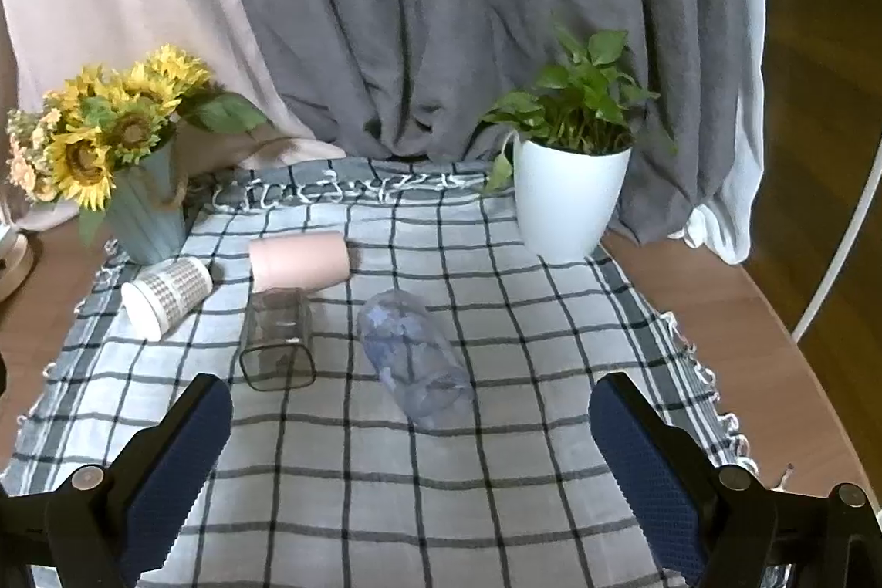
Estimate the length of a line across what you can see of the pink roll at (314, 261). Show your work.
True span ≈ 10.8 cm
Endpoints: (250, 266), (349, 259)
Apparent span = √((349 - 250)² + (266 - 259)²) = 99 px
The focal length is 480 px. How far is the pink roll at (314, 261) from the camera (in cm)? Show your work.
Depth = focal length · true span / apparent span = 480 · 10.8 / 99 = 52.4 cm
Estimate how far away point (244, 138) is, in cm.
67.3
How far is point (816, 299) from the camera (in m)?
0.394
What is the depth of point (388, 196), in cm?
68.3
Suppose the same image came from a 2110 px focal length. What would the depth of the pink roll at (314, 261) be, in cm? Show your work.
Depth = focal length · true span / apparent span = 2110 · 10.8 / 99 = 230.2 cm
